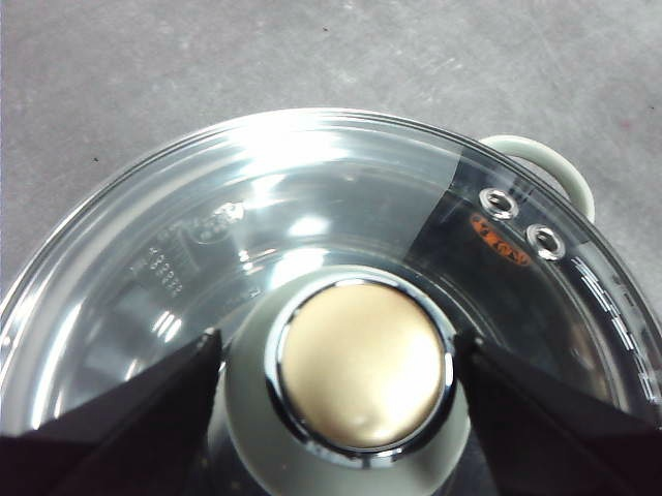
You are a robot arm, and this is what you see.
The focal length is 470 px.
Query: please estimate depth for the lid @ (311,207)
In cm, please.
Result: 23.2 centimeters.
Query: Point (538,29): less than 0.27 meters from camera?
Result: Nope.
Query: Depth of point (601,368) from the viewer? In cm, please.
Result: 19.1 centimeters.
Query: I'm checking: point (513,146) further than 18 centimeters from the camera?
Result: Yep.
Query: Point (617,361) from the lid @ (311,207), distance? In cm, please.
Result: 14.7 centimeters.
